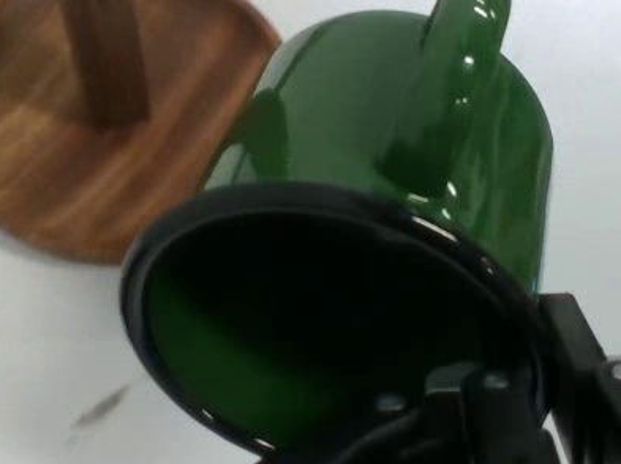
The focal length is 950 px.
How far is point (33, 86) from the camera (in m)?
0.39
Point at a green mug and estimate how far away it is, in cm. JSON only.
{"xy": [353, 254], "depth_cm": 23.1}
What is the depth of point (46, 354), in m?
0.35
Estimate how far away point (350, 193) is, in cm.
16.2
